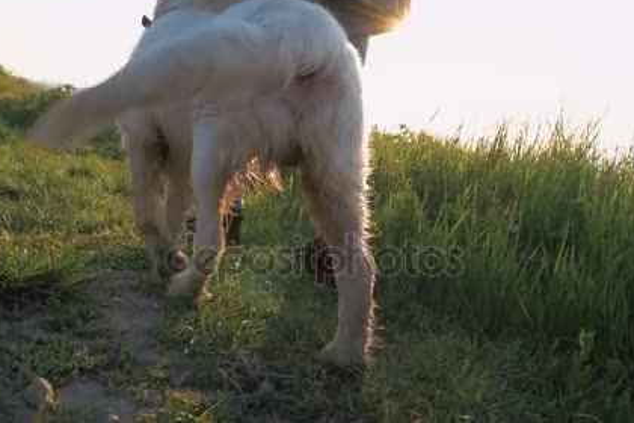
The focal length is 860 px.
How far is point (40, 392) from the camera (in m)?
2.467
